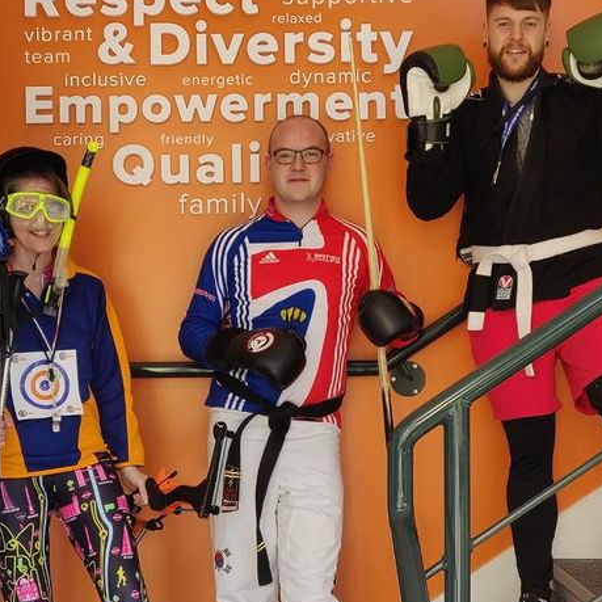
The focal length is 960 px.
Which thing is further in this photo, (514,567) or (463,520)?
(514,567)

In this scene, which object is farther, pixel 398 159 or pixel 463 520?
pixel 398 159

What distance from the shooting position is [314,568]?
2.40 m

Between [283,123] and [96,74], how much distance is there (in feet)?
2.13

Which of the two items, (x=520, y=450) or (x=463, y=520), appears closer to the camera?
(x=463, y=520)

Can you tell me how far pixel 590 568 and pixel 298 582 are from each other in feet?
2.88

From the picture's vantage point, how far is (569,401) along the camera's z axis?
2846 mm

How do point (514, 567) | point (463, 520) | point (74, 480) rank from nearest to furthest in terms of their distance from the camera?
point (463, 520) < point (74, 480) < point (514, 567)

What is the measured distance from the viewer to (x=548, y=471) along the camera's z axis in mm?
2466

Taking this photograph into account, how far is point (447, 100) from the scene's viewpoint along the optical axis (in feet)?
8.31

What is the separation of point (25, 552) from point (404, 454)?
45.4 inches

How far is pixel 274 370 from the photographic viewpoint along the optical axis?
227 centimetres

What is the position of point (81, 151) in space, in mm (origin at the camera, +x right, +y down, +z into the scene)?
(-654, -446, 2849)

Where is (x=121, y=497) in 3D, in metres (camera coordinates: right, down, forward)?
(-0.46, 0.50, 2.41)

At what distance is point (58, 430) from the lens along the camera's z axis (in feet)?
7.72

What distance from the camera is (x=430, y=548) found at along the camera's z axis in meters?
2.86

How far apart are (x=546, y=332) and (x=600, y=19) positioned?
1.12 metres

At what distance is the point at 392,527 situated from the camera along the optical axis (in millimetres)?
1593

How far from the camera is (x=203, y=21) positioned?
287 centimetres

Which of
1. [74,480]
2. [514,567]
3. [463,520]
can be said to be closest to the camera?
[463,520]

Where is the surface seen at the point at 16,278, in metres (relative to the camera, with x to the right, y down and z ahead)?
(-0.69, -0.05, 2.28)

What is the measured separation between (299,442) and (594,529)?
973 millimetres

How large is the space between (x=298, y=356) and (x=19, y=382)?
70cm
